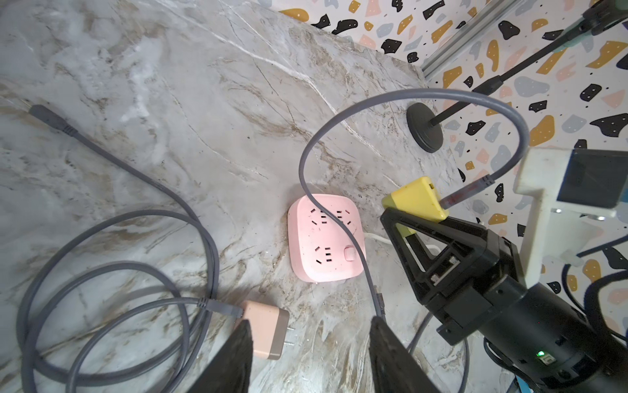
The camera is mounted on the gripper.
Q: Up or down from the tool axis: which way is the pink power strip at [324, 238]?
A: down
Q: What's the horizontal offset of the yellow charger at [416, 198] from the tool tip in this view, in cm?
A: 9.7 right
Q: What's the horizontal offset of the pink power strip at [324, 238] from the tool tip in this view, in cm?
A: 1.7 right
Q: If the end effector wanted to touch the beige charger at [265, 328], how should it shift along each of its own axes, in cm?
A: 4.1 left, 9.8 down, 7.0 forward
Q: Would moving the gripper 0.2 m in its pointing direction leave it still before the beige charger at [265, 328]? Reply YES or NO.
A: NO
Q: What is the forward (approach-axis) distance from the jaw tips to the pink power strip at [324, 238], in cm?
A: 15.1
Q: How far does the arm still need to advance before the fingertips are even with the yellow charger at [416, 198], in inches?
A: 4.7
